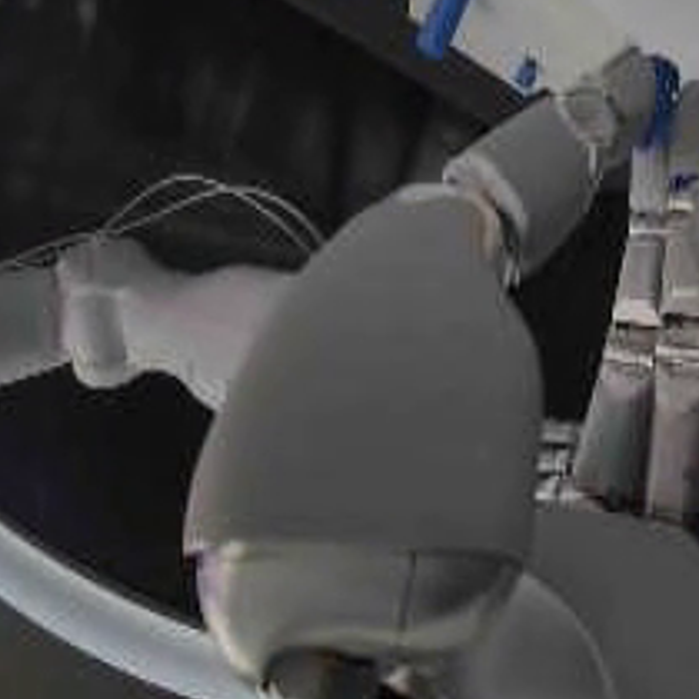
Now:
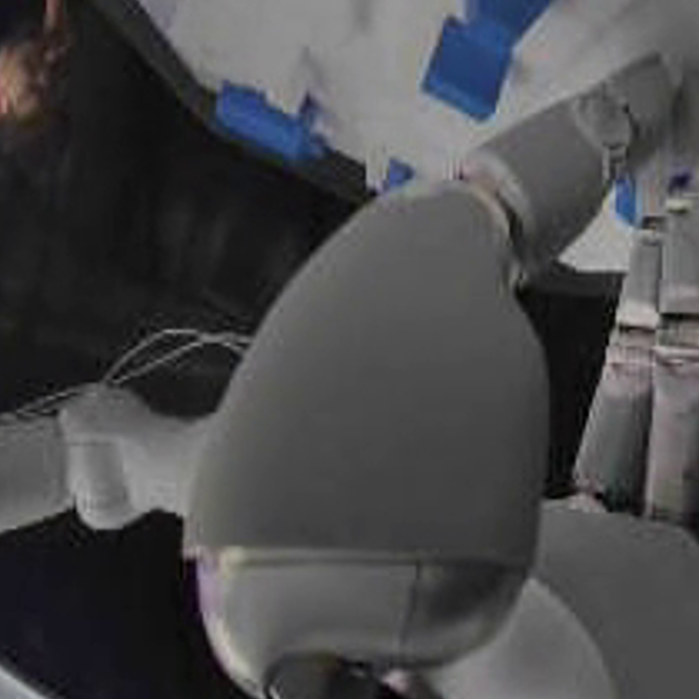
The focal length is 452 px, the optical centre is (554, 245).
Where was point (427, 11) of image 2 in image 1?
out of view
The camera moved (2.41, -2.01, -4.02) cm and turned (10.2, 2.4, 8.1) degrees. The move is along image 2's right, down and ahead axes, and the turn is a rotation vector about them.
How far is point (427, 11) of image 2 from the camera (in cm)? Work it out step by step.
Match in image 1: out of view, so can't triangulate
Depth by eye ≈ 12.1 cm
